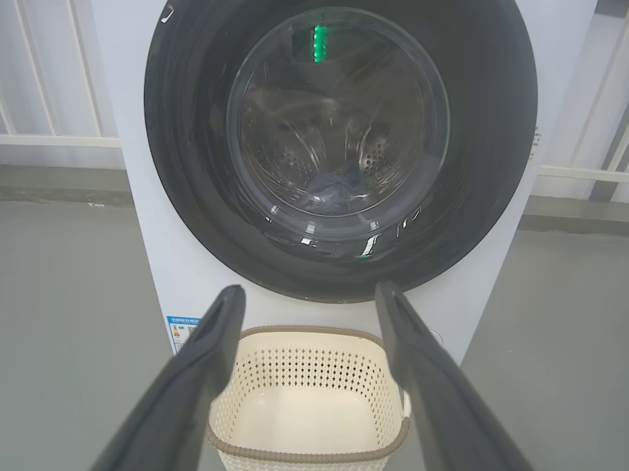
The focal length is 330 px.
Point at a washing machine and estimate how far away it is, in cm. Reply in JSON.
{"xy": [336, 124], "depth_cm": 45.7}
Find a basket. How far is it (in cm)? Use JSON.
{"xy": [309, 414], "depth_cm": 57.4}
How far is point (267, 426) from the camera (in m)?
0.55
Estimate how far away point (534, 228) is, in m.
1.27
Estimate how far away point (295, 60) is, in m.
0.40
